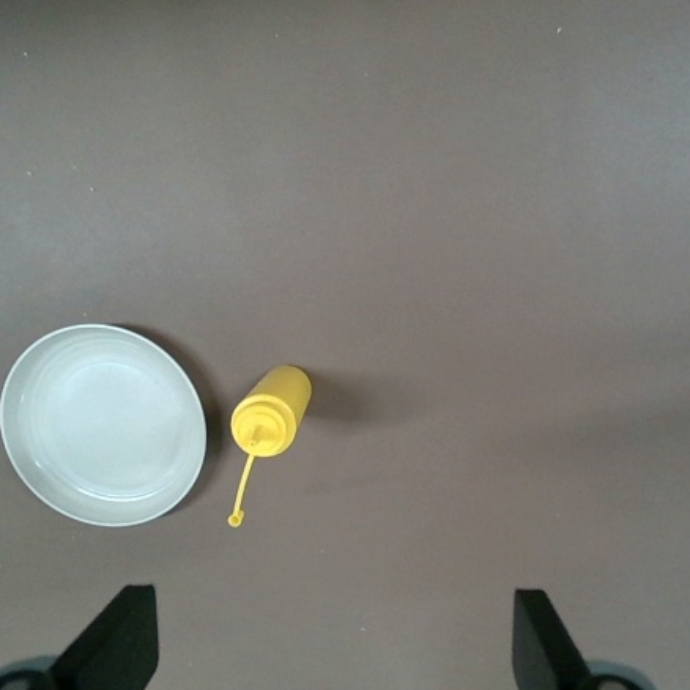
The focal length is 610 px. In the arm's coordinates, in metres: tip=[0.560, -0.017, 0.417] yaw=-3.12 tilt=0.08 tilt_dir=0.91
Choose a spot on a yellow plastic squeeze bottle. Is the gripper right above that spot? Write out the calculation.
Yellow plastic squeeze bottle: pixel (267, 421)
Where the gripper would land: (385, 367)
Offset right in the image ≈ -0.080 m
Offset up in the image ≈ -0.015 m
Image right, in the arm's axes = (cos(yaw), sin(yaw)) = (cos(-3.12), sin(-3.12)) = (-1.000, -0.022)
Image up, in the arm's axes = (-sin(yaw), cos(yaw)) = (0.022, -1.000)
Move = offset right × image right + offset up × image up = -0.080 × (-1.000, -0.022) + (-0.015) × (0.022, -1.000) = (0.080, 0.017) m
Goal = tip + move = (0.560, -0.017) + (0.080, 0.017) = (0.640, 0.000) m
Distance to move = √(0.080² + 0.017²) = 0.082 m
Lined up (within 0.02 m)? 0.082 ≥ 0.02, so no
